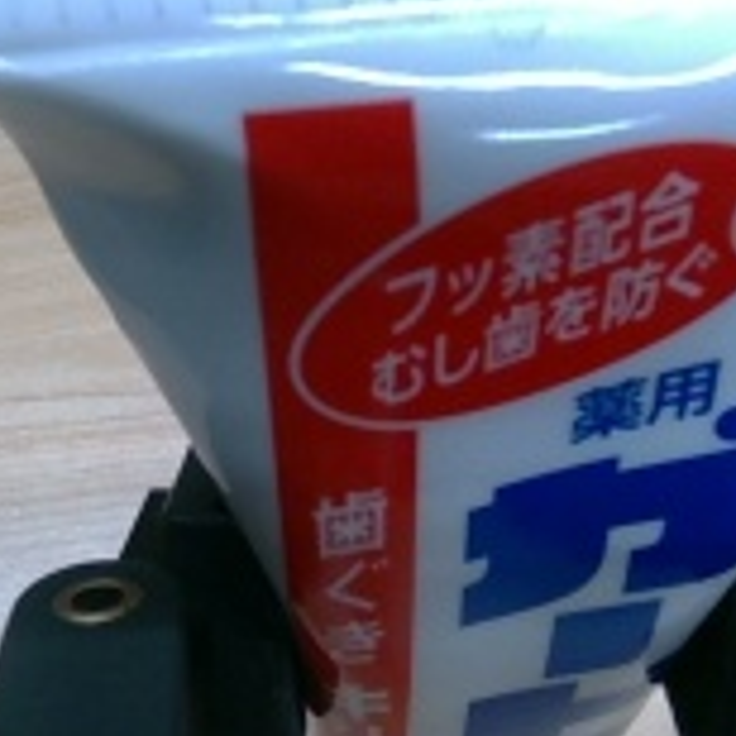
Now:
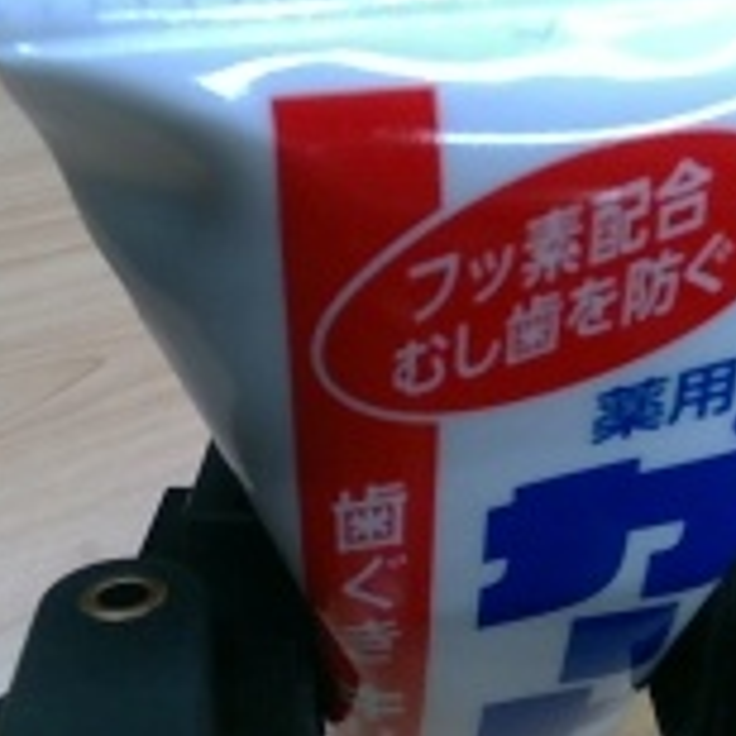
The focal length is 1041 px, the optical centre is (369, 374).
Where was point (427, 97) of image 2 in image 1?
moved
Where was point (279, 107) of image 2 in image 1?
moved
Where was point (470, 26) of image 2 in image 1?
moved
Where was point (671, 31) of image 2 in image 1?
moved
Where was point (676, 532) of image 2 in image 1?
on the gripper
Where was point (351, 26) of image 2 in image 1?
moved
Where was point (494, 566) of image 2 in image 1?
on the gripper
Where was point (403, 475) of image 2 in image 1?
on the gripper
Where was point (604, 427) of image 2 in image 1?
on the gripper
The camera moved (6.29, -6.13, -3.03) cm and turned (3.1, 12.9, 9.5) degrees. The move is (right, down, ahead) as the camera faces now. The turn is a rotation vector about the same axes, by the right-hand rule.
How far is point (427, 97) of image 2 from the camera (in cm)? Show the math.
Same point in image 1: it moved, so can't triangulate
Depth by eye ≈ 4.4 cm
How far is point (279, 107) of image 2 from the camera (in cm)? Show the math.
Same point in image 1: it moved, so can't triangulate
Depth by eye ≈ 4.4 cm
